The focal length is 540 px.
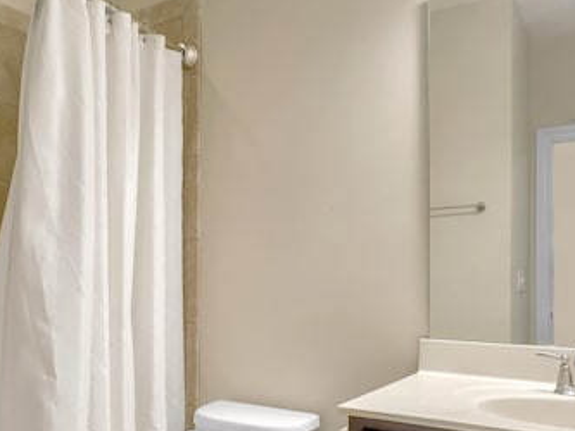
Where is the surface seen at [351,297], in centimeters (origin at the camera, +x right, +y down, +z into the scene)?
(21, 28, 176)

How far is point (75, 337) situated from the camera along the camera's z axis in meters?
1.55

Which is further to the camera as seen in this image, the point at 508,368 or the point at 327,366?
the point at 327,366

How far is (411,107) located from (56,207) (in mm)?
1098

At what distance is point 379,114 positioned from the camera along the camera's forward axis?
69.7 inches

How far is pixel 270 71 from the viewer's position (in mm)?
2035

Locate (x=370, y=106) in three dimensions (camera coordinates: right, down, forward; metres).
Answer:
(0.27, -0.35, 1.79)

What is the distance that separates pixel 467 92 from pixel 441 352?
0.78m

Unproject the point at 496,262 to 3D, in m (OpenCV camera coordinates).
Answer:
(0.61, 0.14, 1.53)

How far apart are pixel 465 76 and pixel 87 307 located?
1302 mm

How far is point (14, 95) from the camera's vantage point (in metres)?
2.48

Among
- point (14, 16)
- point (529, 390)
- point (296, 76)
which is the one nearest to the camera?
point (529, 390)

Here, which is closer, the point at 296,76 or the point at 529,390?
the point at 529,390

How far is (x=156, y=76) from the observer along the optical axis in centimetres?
201

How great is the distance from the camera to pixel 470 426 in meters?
1.02

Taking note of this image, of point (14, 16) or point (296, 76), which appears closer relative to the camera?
point (296, 76)

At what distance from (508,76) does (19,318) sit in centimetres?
154

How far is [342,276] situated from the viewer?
70.4 inches

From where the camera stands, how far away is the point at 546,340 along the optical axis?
1.42 m

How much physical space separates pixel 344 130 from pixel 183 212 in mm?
754

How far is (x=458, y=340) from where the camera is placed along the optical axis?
154 cm

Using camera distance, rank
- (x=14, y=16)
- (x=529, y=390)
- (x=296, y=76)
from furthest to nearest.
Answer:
(x=14, y=16) > (x=296, y=76) > (x=529, y=390)

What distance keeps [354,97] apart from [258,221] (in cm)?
56
